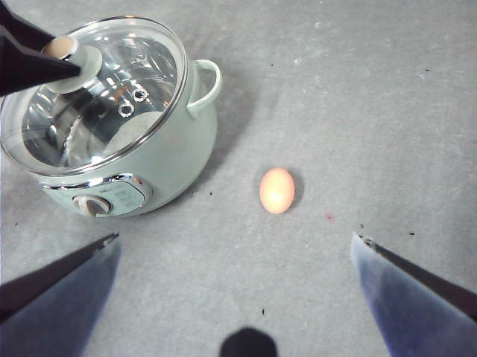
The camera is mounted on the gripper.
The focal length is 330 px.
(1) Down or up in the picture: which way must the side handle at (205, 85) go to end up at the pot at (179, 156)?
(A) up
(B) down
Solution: (B) down
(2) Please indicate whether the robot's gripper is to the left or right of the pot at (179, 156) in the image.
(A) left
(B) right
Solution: (B) right
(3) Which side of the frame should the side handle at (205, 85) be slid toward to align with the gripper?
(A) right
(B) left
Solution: (A) right
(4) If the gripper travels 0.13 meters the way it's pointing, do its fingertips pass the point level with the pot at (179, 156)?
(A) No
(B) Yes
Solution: (A) No
